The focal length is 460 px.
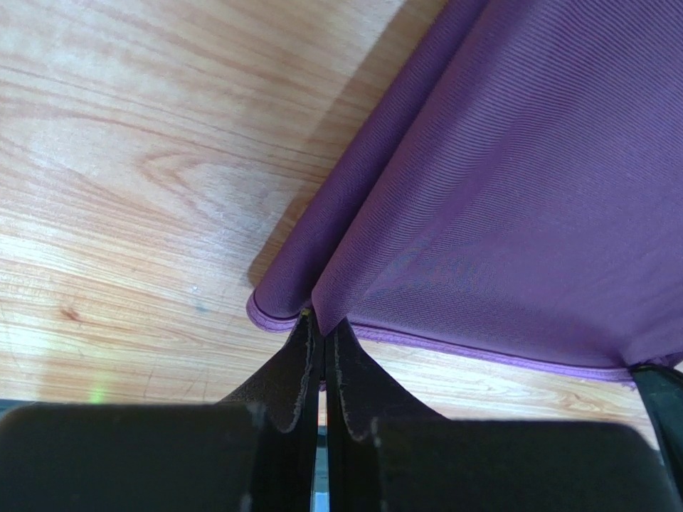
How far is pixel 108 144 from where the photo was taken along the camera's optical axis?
10.6cm

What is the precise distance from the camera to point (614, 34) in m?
0.100

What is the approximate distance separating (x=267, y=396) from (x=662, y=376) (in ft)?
0.770

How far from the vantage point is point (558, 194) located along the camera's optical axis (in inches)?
5.46

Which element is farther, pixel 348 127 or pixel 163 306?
pixel 163 306

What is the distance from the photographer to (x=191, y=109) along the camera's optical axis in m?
0.101

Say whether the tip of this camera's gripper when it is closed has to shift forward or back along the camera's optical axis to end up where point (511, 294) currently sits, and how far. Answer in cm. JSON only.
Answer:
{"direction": "forward", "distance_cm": 3.1}

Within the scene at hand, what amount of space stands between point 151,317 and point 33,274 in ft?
0.137

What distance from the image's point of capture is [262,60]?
9.5cm

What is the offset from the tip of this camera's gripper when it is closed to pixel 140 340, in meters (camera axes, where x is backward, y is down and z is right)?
(-0.030, 0.013, -0.074)

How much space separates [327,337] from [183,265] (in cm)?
5.7

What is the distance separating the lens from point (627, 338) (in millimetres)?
231

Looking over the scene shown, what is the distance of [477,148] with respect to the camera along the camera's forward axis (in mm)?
113

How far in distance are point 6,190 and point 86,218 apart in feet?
0.063

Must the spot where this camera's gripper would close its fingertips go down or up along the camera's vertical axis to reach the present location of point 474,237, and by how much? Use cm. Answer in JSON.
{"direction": "up", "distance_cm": 2.6}

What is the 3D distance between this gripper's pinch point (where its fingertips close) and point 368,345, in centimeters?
6.5

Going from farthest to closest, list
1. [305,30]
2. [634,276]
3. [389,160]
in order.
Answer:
[634,276], [389,160], [305,30]

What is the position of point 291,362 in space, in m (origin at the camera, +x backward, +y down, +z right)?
(-0.097, 0.022, -0.011)

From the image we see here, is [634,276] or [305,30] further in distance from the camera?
[634,276]

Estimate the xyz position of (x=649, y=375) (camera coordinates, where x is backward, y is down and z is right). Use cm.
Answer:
(-23.8, 6.1, 15.7)

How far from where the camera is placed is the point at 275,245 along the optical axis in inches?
5.65

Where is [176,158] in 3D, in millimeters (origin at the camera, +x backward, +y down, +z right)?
(-112, -24, -40)

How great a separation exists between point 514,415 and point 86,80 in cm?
32.5

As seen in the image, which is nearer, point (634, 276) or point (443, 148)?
point (443, 148)

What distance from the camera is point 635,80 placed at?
0.111 metres

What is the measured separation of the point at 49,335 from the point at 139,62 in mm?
124

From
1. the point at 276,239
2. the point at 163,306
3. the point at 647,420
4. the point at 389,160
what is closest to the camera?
the point at 389,160
